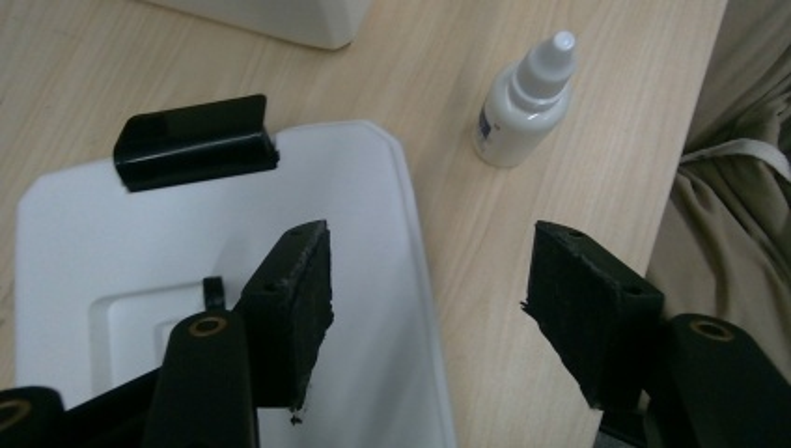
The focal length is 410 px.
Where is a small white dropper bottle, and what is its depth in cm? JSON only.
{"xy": [521, 107], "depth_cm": 14.8}
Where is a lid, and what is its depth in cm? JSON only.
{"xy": [120, 243], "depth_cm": 17.4}
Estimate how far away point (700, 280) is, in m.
0.282
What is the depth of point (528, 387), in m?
0.189
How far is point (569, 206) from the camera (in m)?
0.200
